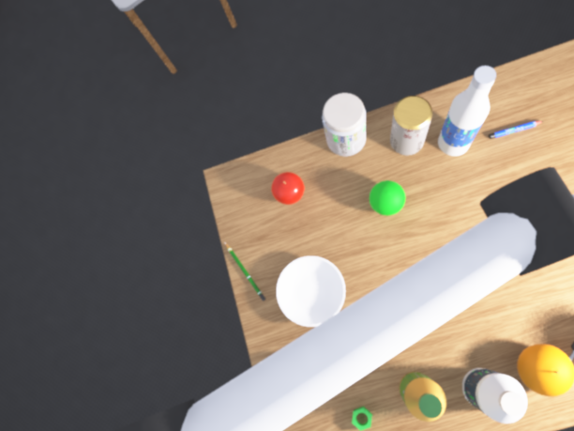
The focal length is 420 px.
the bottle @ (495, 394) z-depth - 1.9 ft
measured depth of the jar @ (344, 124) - 2.5 ft
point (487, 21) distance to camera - 6.2 ft
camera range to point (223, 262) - 5.9 ft
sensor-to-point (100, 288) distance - 6.1 ft
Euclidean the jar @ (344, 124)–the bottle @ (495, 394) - 1.6 ft
